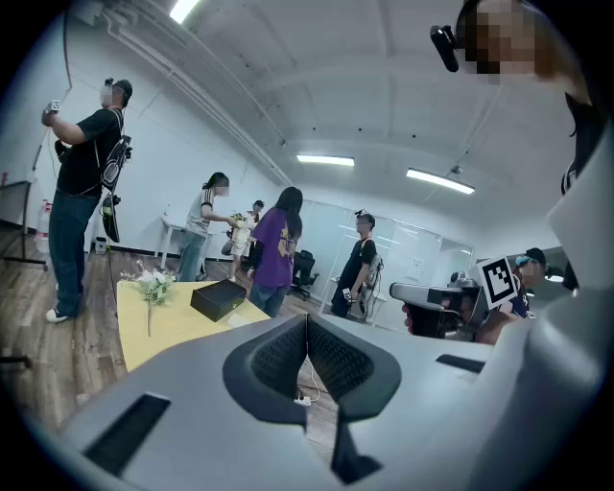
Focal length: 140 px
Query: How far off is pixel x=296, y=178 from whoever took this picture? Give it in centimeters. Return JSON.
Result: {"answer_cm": 462.8}
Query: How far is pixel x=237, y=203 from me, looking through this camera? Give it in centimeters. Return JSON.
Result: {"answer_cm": 353.5}
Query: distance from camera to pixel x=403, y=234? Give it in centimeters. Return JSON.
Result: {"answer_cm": 326.9}
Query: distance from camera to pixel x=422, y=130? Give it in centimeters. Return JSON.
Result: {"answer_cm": 199.9}
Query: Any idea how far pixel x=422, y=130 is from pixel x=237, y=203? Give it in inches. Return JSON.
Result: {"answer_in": 179.5}
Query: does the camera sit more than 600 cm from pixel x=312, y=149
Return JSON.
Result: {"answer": false}
